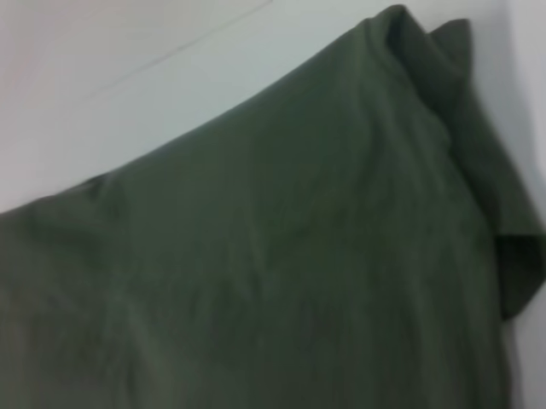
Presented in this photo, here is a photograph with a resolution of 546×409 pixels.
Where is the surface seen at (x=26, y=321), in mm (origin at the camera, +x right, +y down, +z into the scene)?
(-216, 100, 448)

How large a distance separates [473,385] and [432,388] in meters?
0.017

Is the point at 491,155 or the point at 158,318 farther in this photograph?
the point at 158,318

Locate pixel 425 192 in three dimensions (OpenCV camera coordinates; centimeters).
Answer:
(7.2, -0.6, 25.2)

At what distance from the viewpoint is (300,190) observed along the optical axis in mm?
301

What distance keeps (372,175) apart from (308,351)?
98 mm

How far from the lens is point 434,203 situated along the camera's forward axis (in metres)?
0.248

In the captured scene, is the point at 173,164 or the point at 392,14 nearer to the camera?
the point at 392,14

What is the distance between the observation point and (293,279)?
290 mm

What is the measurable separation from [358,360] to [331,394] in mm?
23

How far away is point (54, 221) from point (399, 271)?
0.341 metres

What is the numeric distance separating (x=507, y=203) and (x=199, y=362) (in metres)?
0.198

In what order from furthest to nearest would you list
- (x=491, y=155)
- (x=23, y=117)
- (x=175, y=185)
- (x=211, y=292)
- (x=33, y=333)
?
(x=23, y=117)
(x=33, y=333)
(x=175, y=185)
(x=211, y=292)
(x=491, y=155)

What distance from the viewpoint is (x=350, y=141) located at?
0.289 metres

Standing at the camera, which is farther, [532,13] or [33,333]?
[33,333]

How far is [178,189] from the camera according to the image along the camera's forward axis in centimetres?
37.7

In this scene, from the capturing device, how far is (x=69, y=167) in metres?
0.485

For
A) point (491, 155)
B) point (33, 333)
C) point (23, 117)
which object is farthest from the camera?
point (23, 117)

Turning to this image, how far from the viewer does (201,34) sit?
41.7cm

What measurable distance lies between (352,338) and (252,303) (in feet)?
0.233

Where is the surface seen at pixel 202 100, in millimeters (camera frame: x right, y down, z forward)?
(-57, -80, 391)

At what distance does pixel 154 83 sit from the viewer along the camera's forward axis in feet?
1.437

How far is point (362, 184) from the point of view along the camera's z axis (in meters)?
0.275
